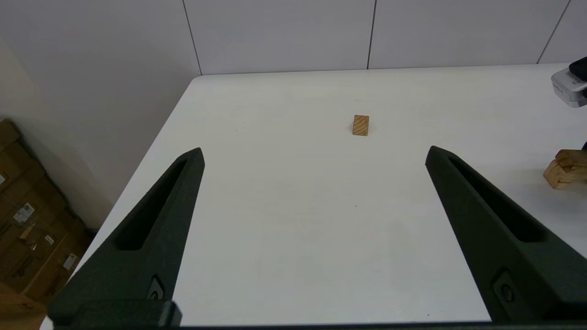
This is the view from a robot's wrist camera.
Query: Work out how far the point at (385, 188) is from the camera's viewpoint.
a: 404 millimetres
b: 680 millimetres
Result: a: 404 millimetres
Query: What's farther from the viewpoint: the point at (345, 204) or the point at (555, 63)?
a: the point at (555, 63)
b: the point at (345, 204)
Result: a: the point at (555, 63)
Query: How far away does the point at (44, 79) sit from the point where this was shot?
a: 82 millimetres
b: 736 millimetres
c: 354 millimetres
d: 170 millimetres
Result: b: 736 millimetres
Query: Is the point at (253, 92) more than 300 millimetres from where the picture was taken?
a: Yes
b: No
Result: a: Yes
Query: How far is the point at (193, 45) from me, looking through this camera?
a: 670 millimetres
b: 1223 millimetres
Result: a: 670 millimetres
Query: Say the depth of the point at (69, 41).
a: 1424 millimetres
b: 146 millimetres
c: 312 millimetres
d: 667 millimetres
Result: d: 667 millimetres
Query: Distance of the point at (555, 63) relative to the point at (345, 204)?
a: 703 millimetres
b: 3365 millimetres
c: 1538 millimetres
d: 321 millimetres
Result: a: 703 millimetres
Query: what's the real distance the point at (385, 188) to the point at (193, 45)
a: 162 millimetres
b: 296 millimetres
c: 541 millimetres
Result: c: 541 millimetres
